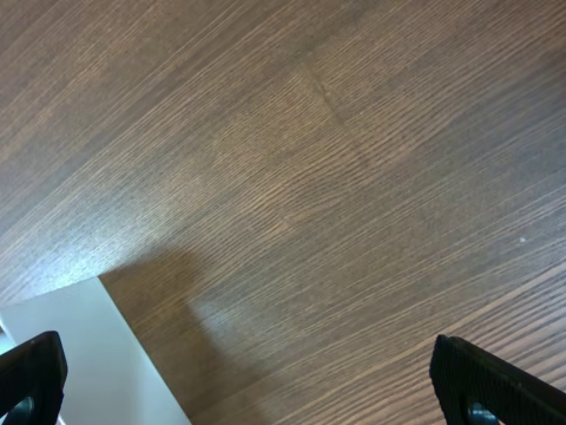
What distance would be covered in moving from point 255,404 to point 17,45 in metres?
0.378

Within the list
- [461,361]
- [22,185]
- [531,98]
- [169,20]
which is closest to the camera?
[461,361]

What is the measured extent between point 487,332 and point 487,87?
6.77 inches

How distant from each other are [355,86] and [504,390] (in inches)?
9.75

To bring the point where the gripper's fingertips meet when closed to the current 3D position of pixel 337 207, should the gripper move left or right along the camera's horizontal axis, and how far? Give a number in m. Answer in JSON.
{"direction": "right", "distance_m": 0.047}

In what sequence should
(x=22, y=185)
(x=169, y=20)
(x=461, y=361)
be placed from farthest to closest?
(x=22, y=185) > (x=169, y=20) > (x=461, y=361)

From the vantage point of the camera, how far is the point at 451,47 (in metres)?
0.275

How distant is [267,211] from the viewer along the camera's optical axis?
0.988 feet

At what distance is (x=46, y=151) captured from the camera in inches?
12.96

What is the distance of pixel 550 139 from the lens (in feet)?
0.882

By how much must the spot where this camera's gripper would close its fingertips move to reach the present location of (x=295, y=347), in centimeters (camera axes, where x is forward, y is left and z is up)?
(20.8, -1.6, -7.2)

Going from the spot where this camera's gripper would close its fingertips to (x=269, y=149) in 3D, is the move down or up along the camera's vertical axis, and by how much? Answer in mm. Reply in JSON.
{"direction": "up", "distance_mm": 84}

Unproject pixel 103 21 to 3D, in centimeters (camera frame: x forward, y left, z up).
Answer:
(31.4, 15.4, 16.3)

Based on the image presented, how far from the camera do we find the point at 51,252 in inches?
13.14

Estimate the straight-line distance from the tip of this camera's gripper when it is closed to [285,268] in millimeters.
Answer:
207

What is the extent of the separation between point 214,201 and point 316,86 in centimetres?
11.9

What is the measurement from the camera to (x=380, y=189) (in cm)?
28.7

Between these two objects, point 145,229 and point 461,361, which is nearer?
point 461,361

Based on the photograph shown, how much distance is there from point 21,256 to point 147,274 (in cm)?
13.0

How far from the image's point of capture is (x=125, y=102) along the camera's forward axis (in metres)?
0.315

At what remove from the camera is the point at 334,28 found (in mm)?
286

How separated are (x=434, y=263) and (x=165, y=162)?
0.732 feet

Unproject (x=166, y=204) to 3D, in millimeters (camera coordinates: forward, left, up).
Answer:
(314, 97, 6)

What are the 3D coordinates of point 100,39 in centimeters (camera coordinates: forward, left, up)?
(31.5, 15.6, 14.8)

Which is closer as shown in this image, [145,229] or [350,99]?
[350,99]

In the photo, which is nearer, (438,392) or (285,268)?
(438,392)

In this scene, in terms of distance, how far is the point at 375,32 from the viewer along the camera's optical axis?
282 mm
